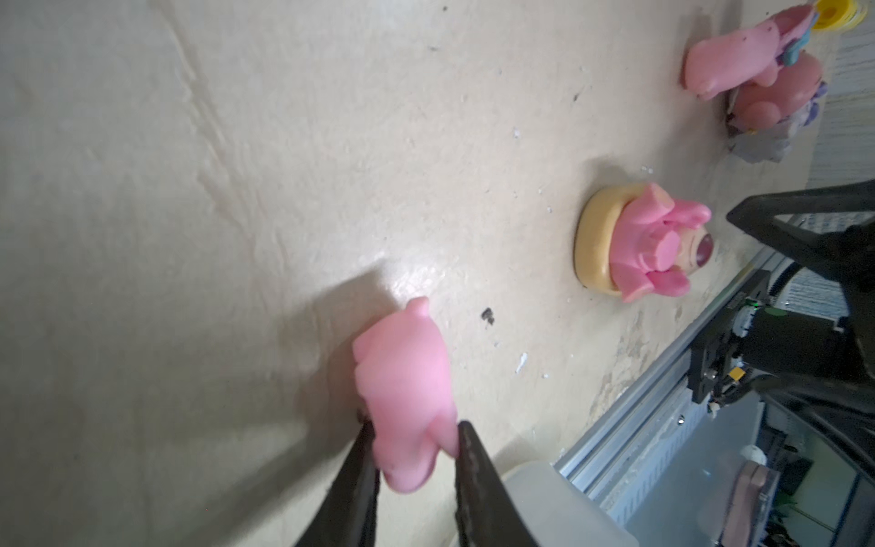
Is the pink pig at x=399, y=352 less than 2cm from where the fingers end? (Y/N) N
